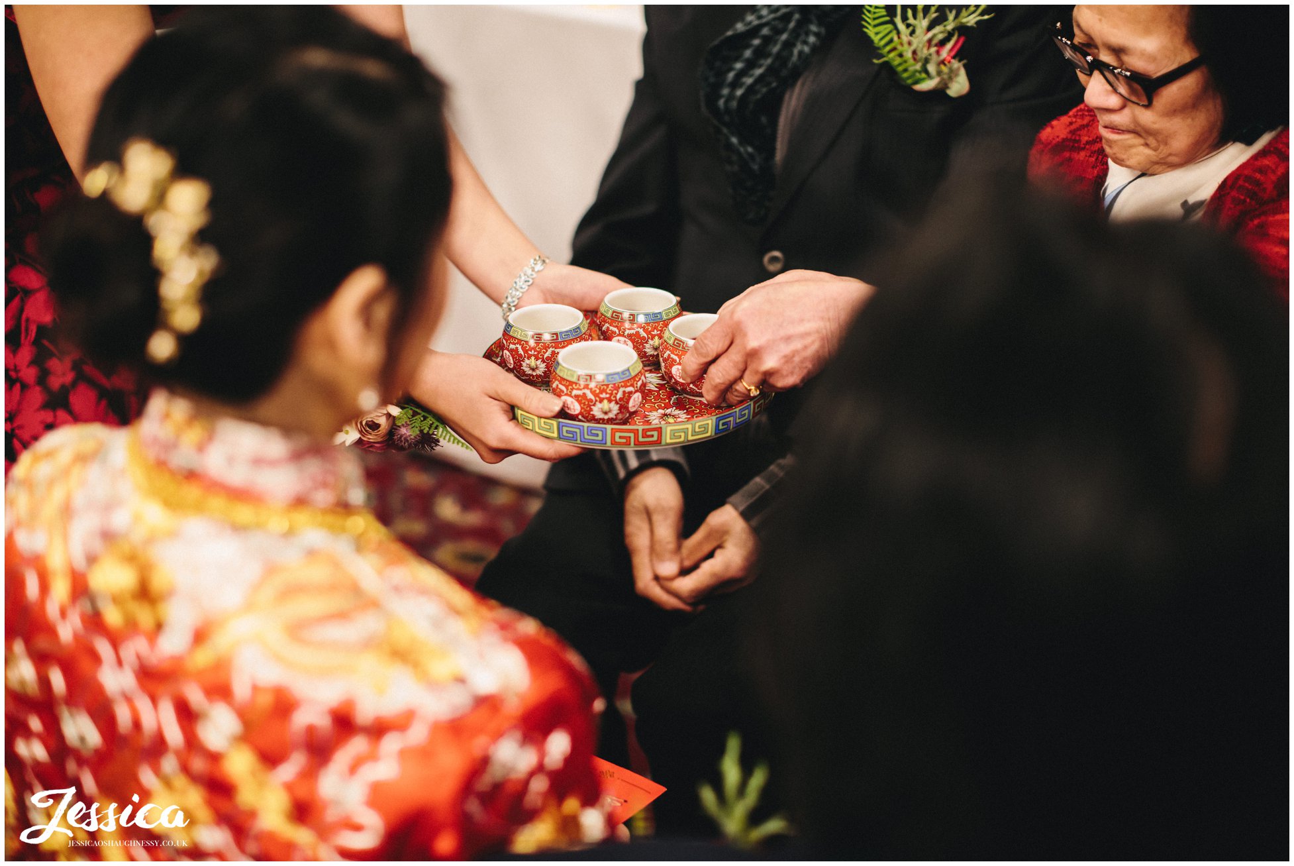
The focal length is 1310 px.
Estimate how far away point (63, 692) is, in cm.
80.1
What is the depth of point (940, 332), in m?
0.629
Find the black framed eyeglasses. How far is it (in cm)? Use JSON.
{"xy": [1118, 75], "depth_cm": 113.4}
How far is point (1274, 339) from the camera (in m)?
0.637
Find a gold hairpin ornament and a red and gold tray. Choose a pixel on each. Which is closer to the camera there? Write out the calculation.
Gold hairpin ornament: pixel (167, 232), depth ≈ 74.8 cm
Red and gold tray: pixel (648, 417), depth ≈ 121.1 cm
Comparison: 74.8 < 121.1
Closer to the camera: gold hairpin ornament
